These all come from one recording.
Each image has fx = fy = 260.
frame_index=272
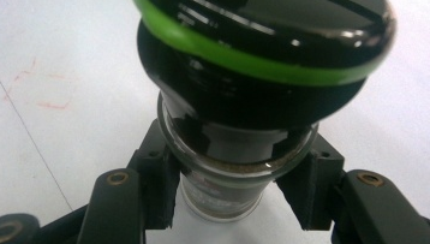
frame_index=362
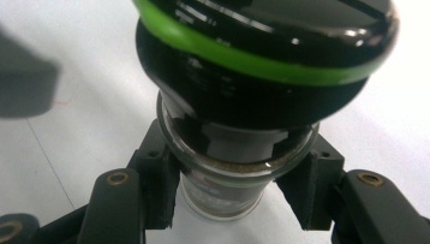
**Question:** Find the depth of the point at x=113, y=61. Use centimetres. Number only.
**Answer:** 17.3

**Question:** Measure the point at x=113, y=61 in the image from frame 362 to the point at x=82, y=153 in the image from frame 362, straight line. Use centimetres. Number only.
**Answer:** 6.6

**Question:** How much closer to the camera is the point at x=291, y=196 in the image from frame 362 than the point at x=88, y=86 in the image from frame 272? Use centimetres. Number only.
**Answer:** 7.6

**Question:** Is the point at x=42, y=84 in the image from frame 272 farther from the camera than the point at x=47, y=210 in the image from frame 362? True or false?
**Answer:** true

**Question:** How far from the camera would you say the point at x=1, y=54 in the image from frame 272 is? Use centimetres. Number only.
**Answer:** 17.4

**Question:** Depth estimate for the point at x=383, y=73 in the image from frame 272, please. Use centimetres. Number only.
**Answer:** 17.5

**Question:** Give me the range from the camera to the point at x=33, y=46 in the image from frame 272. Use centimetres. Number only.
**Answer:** 17.9

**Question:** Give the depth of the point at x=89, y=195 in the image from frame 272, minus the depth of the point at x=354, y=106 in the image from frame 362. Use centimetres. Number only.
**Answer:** -3.0

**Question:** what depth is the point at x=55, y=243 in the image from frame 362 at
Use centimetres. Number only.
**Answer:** 5.4

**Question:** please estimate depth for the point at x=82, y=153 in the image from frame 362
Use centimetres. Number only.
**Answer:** 14.2

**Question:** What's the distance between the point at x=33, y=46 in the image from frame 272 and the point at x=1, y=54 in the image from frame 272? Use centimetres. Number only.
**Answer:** 2.1

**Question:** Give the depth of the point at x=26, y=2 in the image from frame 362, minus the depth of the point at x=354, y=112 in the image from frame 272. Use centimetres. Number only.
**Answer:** 3.7

